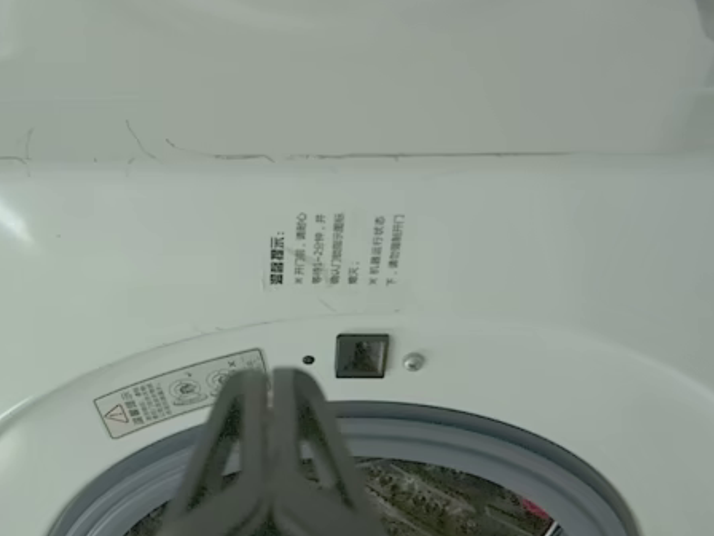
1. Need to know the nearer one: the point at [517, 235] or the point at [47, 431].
The point at [517, 235].
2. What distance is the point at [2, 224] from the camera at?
About 26.4 centimetres.
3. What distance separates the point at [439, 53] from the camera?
About 35.1 centimetres.
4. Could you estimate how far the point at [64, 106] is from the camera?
About 29.0 centimetres.
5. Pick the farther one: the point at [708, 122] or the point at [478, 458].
The point at [478, 458].
